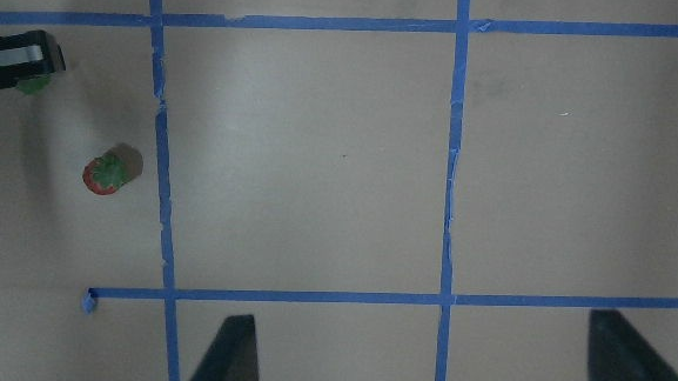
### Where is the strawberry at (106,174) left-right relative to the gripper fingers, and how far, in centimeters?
Left by 22.9 cm

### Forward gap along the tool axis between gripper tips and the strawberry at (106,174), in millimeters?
Around 269 mm

